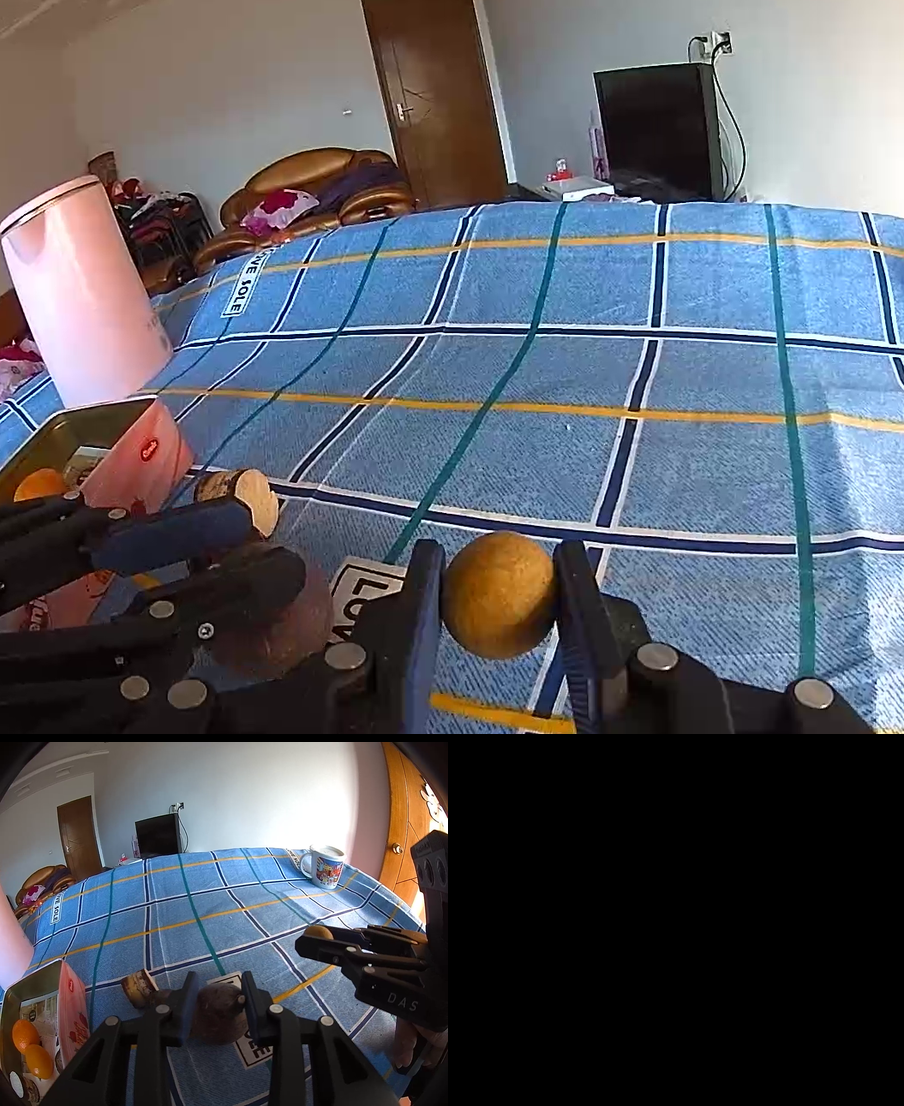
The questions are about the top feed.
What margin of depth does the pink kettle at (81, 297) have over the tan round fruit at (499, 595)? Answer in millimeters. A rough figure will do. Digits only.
299
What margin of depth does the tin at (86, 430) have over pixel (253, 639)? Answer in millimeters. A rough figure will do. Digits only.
184
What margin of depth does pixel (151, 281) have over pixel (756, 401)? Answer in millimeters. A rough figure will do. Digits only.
3070
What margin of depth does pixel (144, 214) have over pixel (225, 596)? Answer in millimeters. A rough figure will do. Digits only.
3309
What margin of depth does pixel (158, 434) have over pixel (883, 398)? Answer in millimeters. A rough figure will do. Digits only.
76
